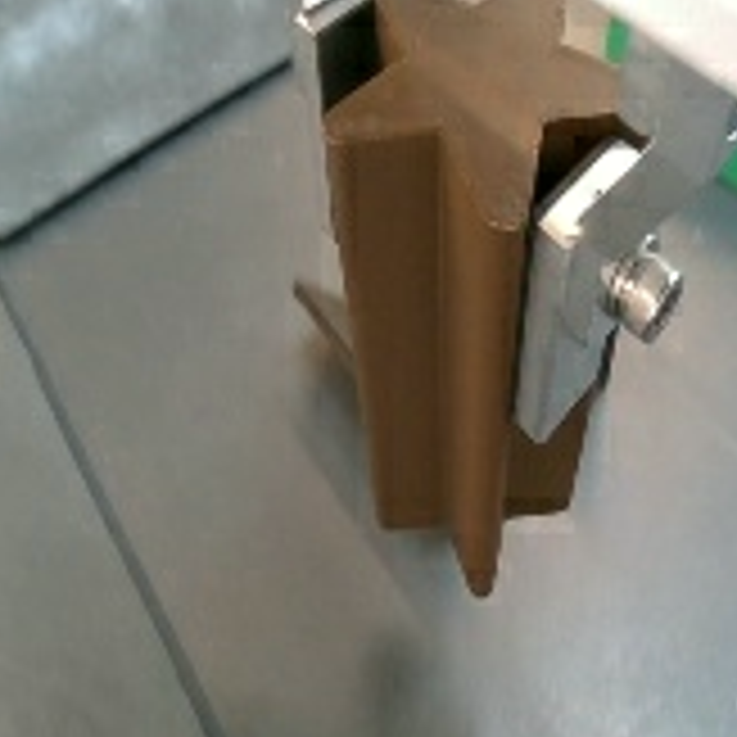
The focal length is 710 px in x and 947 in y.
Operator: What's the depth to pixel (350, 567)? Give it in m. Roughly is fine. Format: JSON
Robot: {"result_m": 0.32}
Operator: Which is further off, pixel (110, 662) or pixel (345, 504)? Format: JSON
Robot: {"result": "pixel (345, 504)"}
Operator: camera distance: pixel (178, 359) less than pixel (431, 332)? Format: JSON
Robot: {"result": false}
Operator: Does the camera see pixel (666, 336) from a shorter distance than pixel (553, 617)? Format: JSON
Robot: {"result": false}
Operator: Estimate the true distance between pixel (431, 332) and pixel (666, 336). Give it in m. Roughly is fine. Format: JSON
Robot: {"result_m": 0.27}
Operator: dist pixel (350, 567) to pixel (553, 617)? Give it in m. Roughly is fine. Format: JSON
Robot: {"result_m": 0.09}
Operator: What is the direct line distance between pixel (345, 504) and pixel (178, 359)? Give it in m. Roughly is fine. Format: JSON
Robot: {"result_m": 0.12}
